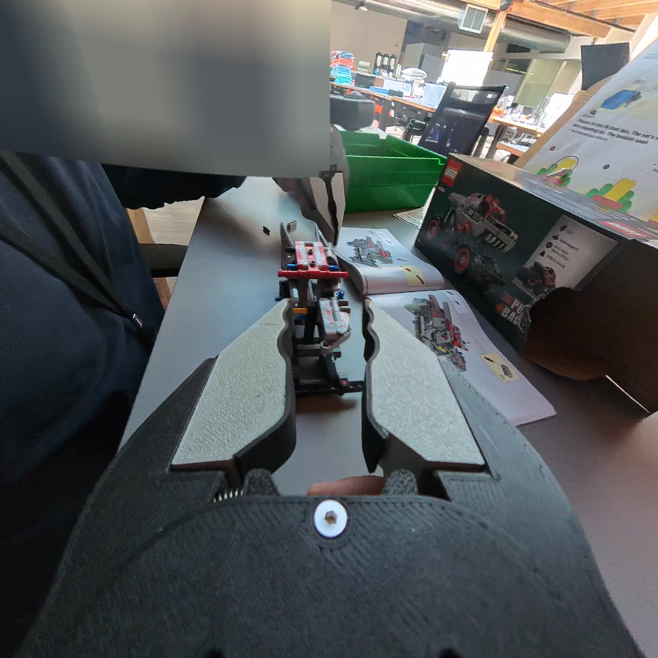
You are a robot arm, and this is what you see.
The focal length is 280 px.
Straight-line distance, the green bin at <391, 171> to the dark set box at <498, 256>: 0.298 metres.
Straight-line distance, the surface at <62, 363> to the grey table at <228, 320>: 0.131 metres.
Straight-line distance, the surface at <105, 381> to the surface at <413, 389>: 0.287 metres.
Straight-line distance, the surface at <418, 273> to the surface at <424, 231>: 0.125 metres.
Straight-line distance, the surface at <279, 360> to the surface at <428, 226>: 0.435 metres.
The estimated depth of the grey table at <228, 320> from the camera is 0.289 metres.
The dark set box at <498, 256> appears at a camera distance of 0.330 metres.
